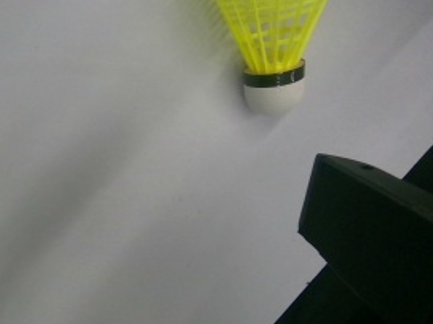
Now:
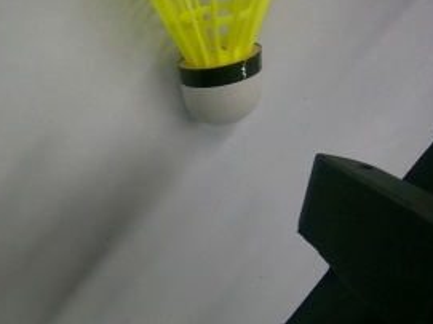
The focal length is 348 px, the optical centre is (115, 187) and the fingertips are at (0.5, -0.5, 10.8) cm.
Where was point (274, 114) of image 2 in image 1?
[308, 113]
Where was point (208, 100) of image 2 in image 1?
[263, 97]
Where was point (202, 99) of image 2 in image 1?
[258, 97]
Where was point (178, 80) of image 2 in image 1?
[241, 82]
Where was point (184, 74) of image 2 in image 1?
[247, 77]
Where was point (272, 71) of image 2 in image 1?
[312, 78]
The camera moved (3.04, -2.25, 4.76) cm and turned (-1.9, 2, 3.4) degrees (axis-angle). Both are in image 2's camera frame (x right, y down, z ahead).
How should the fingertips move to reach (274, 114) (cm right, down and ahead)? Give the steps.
Same point in image 1: (308, 113)
Lens distortion: small
Corrected for the turn = (308, 113) rotated by (1.9, -2, -3.4) degrees = (289, 91)
Shift in y = 91 - 114 = -23 px
Pixels from centre = 91 - 187 = -96 px
Depth = (focal length × move down - pixels from centre × move ahead) / shift = (348 × (-2.25) - (-96) × 4.76) / (-23) = (-783 - (-456.96)) / (-23) = -326.04 / (-23) = 14.2 cm
Right of the camera = (x - centre x) × depth / focal length = (274 - 115) × 14.2 / 348 = 6.5 cm
Down from the camera = (y - centre y) × depth / focal length = (114 - 187) × 14.2 / 348 = -3.0 cm
Offset = (right, down, depth) - fingertips = (6.5, -3.0, 14.2) - (0.5, -0.5, 10.8) = (6.0, -2.5, 3.4) cm
Between the fingers? no
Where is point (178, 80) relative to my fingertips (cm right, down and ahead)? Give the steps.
Same point in image 1: (241, 82)
Lens distortion: small
Corrected for the turn = (241, 82) rotated by (1.9, -2, -3.4) degrees = (222, 64)
Shift in x = 222 - 178 = 44 px
Pixels from centre = 222 - 115 = 107 px
Depth = (focal length × move right - pixels from centre × move ahead) / shift = (348 × 3.04 - 107 × 4.76) / 44 = (1057.92 - 509.32) / 44 = 548.6 / 44 = 12.5 cm
Right of the camera = (x - centre x) × depth / focal length = (178 - 115) × 12.5 / 348 = 2.3 cm
Down from the camera = (y - centre y) × depth / focal length = (80 - 187) × 12.5 / 348 = -3.8 cm
Offset = (right, down, depth) - fingertips = (2.3, -3.8, 12.5) - (0.5, -0.5, 10.8) = (1.8, -3.3, 1.7) cm
Between the fingers? no
